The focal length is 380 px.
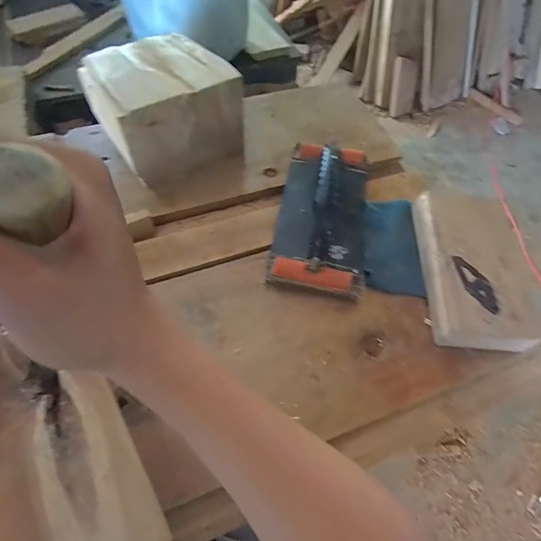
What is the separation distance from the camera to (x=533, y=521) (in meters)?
1.064

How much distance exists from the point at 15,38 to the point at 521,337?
102.5 centimetres

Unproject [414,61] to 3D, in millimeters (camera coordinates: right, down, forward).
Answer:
(790, -1144, 2075)

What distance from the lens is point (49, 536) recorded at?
25.3cm

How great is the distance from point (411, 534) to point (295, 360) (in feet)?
0.525

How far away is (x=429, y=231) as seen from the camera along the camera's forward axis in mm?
412

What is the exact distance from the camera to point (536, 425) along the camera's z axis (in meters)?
1.214

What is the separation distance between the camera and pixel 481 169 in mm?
1903

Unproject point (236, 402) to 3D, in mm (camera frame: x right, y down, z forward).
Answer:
(-30, 115, 330)

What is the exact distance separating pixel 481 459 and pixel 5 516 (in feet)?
4.124

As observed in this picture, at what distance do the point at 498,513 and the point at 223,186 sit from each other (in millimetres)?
1212

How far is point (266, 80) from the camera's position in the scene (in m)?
0.769

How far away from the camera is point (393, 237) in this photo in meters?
0.428

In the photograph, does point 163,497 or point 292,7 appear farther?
point 292,7

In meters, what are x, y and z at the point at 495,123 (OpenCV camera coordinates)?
(1.260, -0.823, 2.119)

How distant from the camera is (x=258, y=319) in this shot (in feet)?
1.243

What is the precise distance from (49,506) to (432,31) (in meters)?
2.502

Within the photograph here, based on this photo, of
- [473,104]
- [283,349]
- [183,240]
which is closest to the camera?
[283,349]

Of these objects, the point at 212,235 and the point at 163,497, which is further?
the point at 212,235

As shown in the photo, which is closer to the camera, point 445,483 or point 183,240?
point 183,240

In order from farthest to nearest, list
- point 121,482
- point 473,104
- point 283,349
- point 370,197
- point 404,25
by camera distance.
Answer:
point 473,104, point 404,25, point 370,197, point 283,349, point 121,482

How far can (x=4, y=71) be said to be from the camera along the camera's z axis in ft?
2.141

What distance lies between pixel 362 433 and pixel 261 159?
357 millimetres
